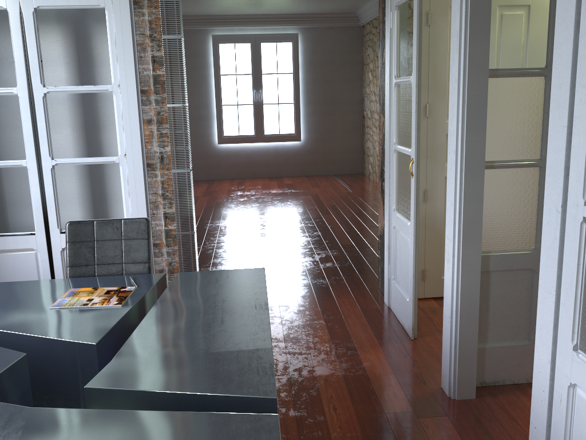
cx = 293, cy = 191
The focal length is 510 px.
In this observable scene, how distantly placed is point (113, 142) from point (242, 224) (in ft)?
9.56

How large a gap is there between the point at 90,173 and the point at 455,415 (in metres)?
2.68

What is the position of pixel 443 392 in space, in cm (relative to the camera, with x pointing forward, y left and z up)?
(261, -78, -103)

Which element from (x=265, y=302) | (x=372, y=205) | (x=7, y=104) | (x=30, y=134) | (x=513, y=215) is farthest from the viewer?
(x=372, y=205)

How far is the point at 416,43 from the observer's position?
2841 mm

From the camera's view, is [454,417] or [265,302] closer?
[265,302]

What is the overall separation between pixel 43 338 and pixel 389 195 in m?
2.35

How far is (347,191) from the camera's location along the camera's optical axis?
815 cm

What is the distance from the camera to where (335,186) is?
8.64 metres

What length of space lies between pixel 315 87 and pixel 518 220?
7.45m

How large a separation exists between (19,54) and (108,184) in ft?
3.21

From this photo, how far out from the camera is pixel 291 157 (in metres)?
9.82

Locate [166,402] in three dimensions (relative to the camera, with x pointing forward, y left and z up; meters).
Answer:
(1.52, 0.38, -0.63)

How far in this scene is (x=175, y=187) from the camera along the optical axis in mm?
3145

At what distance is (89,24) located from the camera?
10.8 feet

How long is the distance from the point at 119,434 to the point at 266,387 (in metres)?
0.42

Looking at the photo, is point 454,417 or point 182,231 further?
point 182,231

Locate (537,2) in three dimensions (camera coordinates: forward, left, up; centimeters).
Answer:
(233, -112, 87)

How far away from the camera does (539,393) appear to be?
5.64 feet

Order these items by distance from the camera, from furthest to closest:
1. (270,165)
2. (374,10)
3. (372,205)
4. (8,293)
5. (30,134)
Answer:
(270,165), (374,10), (372,205), (30,134), (8,293)

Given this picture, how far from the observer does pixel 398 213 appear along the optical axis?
3394 mm

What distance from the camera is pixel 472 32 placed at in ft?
7.27

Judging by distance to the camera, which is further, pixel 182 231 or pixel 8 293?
pixel 182 231
